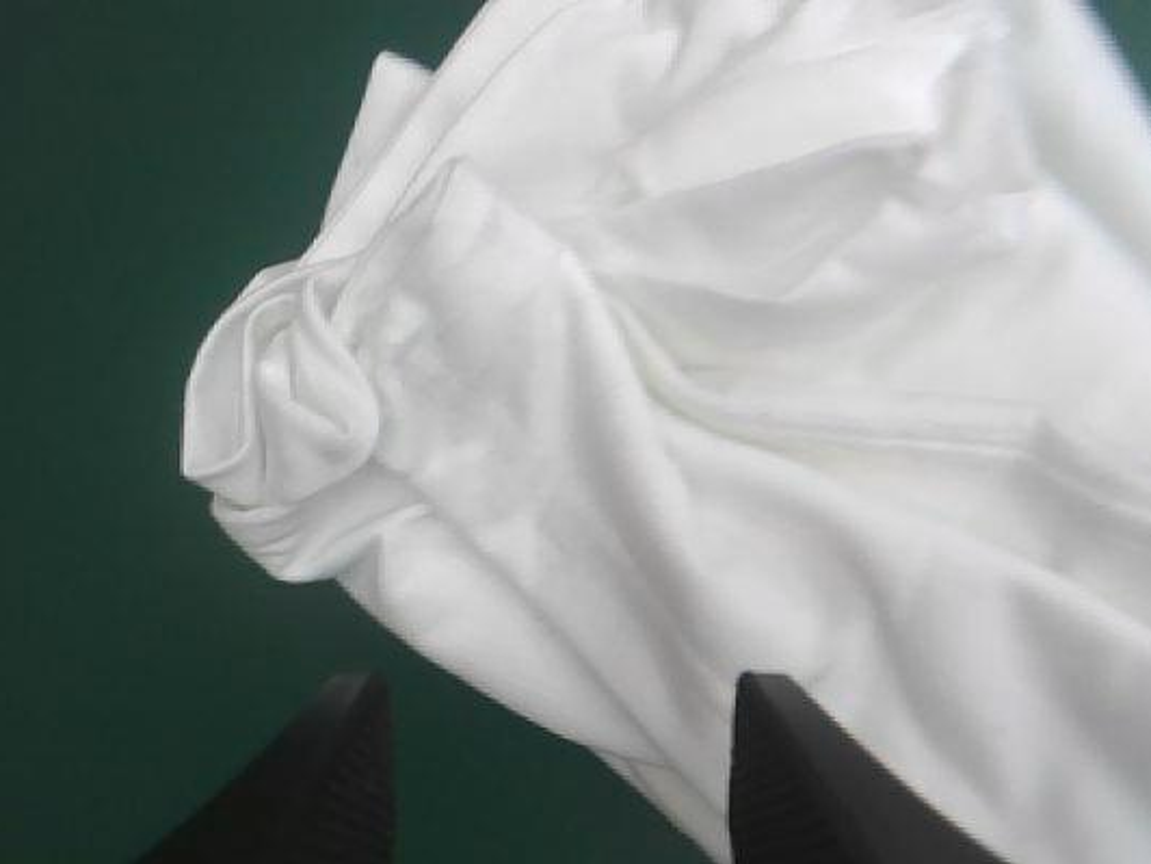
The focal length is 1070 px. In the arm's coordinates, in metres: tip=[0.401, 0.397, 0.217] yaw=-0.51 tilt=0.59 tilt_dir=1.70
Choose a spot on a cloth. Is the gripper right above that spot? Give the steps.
Cloth: at (758, 369)
Going straight down, the gripper lands at: (718, 683)
Gap right in the image ≈ 0.007 m
Gap up in the image ≈ 0.061 m
Image right, in the arm's axes = (cos(yaw), sin(yaw)) = (cos(-0.51), sin(-0.51)) = (0.873, -0.488)
Image up, in the arm's axes = (-sin(yaw), cos(yaw)) = (0.488, 0.873)
Move = gap right * image right + gap up * image up = 0.007 * (0.873, -0.488) + 0.061 * (0.488, 0.873) = (0.036, 0.050) m
New position = tip + move = (0.401, 0.397) + (0.036, 0.050) = (0.437, 0.447) m
Distance to move = sqrt(0.036^2 + 0.050^2) = 0.062 m
Lined up (within 0.02 m)? 0.062 >= 0.02, so no
